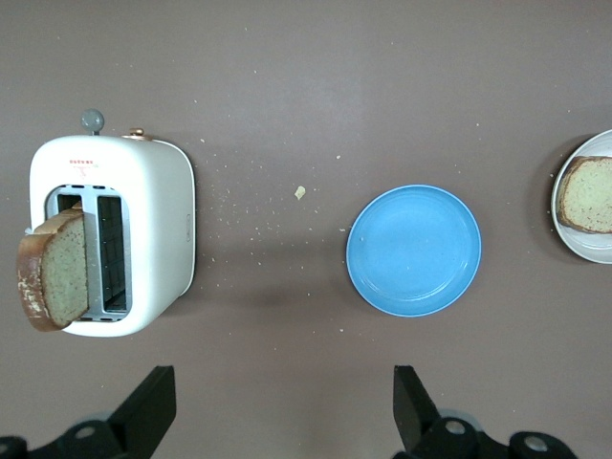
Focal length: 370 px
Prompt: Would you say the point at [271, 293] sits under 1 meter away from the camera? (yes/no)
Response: yes

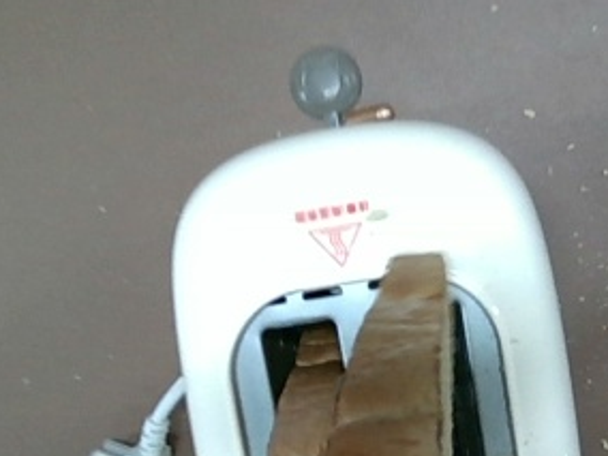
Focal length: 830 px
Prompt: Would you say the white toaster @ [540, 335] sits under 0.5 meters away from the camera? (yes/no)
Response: yes

